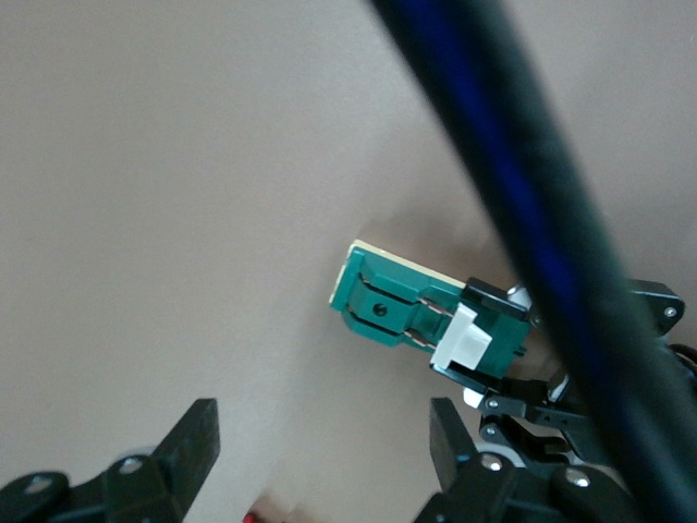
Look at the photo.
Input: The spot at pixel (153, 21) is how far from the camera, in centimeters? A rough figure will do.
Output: 26 centimeters
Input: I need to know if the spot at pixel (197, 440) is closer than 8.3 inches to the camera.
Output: Yes
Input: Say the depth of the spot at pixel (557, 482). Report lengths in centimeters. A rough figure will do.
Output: 10 centimeters
